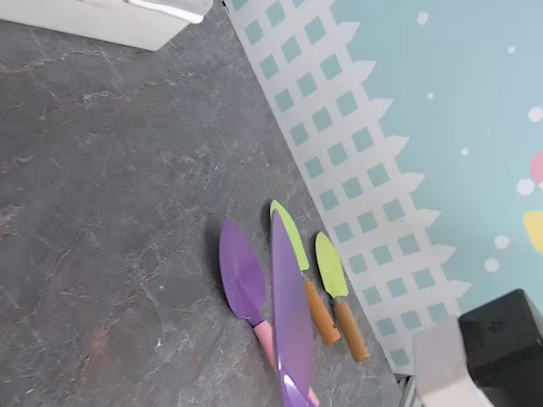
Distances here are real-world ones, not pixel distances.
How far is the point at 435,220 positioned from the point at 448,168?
0.258ft

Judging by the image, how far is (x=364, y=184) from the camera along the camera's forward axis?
714 mm

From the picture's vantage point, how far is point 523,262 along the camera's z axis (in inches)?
24.15

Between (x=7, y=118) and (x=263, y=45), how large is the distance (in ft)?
1.647

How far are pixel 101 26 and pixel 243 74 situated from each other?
26.6cm

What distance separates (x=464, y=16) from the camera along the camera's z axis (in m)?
0.601

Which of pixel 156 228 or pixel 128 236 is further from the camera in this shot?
pixel 156 228

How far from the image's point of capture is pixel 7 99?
13.52 inches

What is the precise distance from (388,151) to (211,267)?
37.5 cm

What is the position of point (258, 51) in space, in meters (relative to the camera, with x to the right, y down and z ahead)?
(-0.021, -0.243, 0.768)

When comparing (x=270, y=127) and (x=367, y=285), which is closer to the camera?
(x=270, y=127)

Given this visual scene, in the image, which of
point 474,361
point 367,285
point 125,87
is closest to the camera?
point 474,361

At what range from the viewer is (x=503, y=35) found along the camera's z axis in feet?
1.906

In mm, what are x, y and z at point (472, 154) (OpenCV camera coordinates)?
(299, -65, 624)

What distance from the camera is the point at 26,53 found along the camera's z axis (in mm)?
374

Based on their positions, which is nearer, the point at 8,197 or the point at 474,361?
the point at 474,361

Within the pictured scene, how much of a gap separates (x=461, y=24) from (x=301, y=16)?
249 mm

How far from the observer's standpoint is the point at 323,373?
524 mm

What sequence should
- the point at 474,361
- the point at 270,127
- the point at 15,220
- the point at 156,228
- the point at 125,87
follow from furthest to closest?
the point at 270,127, the point at 125,87, the point at 156,228, the point at 15,220, the point at 474,361

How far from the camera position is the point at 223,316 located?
43.1cm

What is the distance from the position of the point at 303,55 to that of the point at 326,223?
0.890 feet

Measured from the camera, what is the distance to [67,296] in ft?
1.036

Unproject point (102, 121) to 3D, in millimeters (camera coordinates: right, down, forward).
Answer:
(-156, -68, 408)
